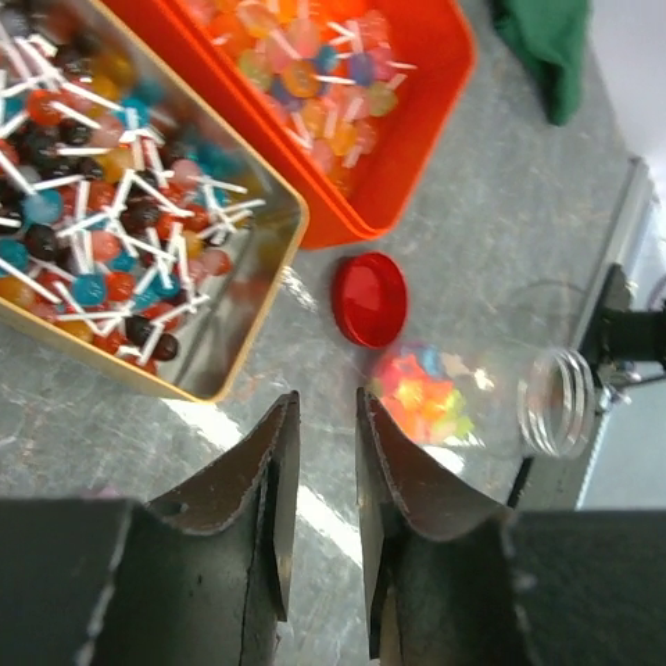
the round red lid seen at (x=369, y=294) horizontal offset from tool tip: Right: 28 mm
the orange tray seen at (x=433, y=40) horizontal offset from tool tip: Right: 72 mm
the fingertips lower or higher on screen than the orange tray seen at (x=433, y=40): Lower
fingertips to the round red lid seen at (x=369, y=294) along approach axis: 182 mm
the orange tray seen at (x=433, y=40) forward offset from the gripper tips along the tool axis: 315 mm
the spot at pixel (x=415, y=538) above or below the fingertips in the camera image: Below
